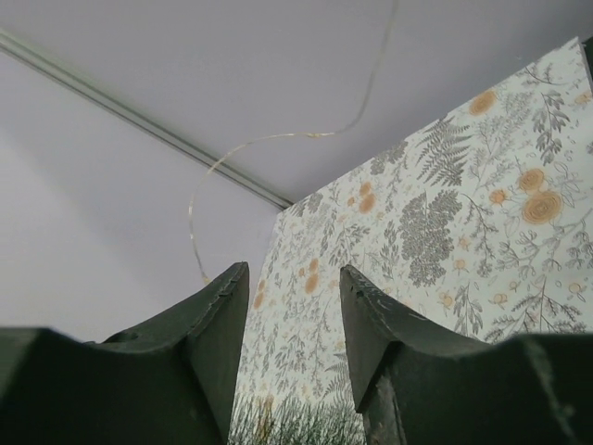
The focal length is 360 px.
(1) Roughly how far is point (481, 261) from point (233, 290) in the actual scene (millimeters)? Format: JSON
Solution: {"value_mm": 376}
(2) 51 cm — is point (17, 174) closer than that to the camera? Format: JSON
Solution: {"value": false}
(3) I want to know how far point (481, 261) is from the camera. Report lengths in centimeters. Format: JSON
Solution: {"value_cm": 41}
